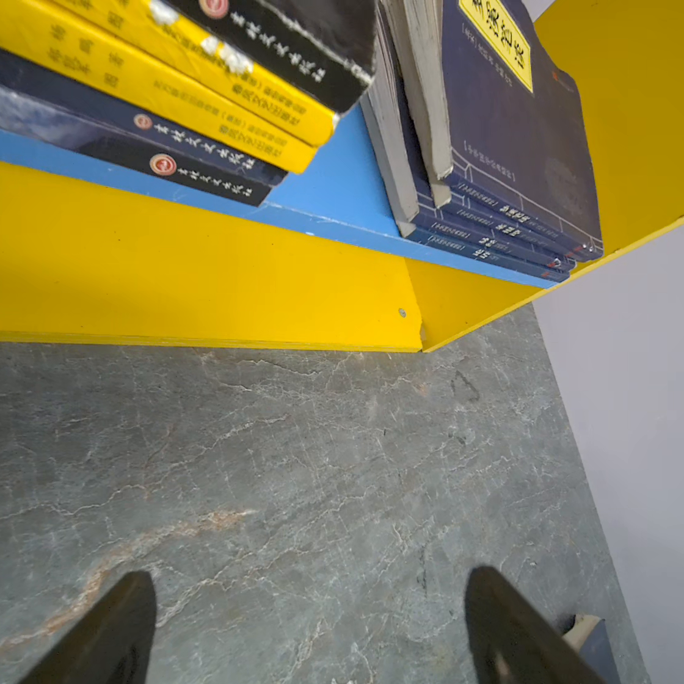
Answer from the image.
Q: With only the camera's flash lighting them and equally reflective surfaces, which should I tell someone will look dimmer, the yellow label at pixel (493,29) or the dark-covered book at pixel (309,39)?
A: the yellow label
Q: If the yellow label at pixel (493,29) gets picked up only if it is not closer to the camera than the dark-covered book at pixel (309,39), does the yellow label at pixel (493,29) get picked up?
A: yes
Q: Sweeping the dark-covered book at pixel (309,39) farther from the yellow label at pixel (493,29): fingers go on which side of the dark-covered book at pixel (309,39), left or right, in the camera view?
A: right
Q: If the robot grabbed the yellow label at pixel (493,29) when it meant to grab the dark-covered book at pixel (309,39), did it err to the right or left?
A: right
